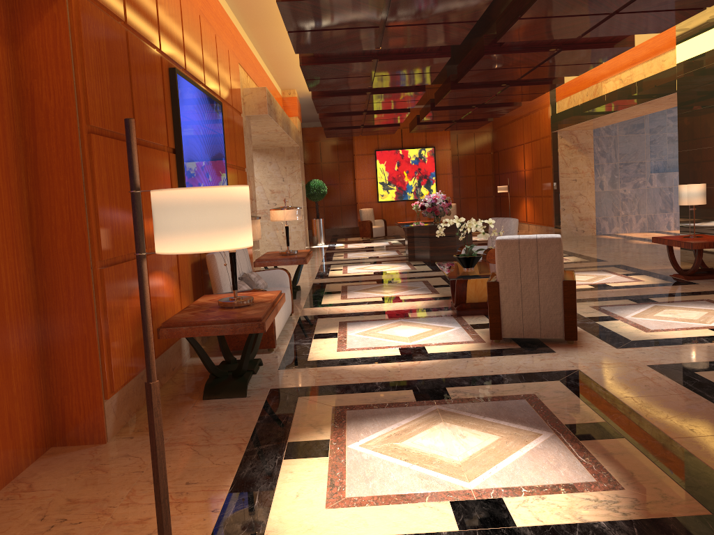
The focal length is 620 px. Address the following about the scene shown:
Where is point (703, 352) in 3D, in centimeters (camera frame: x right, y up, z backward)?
(272, -86, -485)

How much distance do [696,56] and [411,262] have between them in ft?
19.5

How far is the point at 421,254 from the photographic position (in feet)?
40.6

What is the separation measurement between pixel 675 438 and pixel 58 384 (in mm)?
3479

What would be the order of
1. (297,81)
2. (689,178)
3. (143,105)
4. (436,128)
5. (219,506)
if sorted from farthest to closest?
(436,128) > (297,81) > (689,178) > (143,105) > (219,506)

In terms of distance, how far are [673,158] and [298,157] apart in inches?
389

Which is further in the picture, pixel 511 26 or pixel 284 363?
pixel 511 26

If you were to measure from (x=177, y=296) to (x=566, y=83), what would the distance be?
12567 millimetres

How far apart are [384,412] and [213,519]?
1.47 metres

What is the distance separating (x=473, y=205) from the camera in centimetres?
2285

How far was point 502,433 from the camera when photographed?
348 cm

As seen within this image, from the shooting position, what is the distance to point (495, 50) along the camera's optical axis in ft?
29.0

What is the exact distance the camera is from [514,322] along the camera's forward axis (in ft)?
17.7

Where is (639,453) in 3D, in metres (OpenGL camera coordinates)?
(1.43, -1.07, -3.13)

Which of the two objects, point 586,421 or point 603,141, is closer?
point 586,421

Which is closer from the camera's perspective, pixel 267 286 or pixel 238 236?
pixel 238 236

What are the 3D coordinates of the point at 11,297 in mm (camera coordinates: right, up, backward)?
(-1871, -294, -3345)

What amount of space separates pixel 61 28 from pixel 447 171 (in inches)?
698

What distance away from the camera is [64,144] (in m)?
3.55

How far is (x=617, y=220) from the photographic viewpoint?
1617 cm

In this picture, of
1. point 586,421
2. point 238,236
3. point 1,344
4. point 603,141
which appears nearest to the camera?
point 238,236

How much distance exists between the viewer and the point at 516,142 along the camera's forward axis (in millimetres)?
19564

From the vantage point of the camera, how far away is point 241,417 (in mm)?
3992
